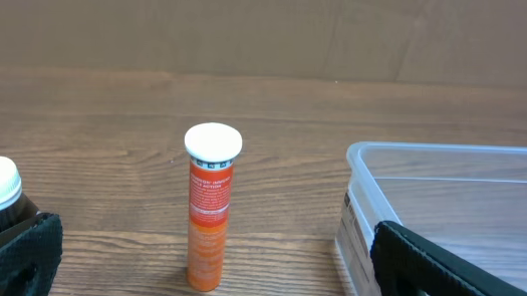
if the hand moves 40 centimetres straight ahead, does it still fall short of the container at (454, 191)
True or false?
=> false
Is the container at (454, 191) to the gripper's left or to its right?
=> right
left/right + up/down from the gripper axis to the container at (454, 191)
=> right 20.6 centimetres / down 10.8 centimetres
